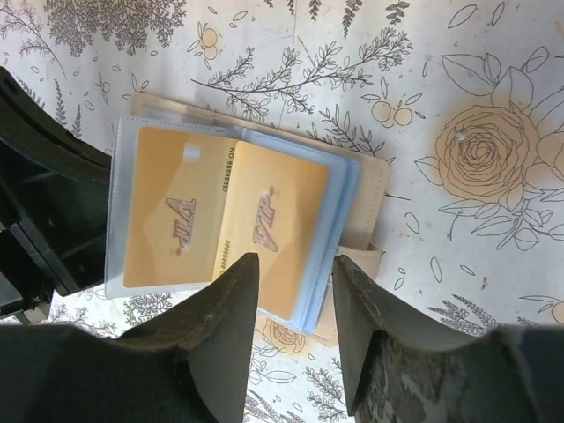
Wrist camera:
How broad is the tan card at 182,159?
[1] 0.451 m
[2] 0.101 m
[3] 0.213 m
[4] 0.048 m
[4] 0.048 m

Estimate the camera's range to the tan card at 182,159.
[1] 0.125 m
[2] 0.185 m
[2] 0.185 m

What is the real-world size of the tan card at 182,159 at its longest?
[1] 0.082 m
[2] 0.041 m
[1] 0.082 m

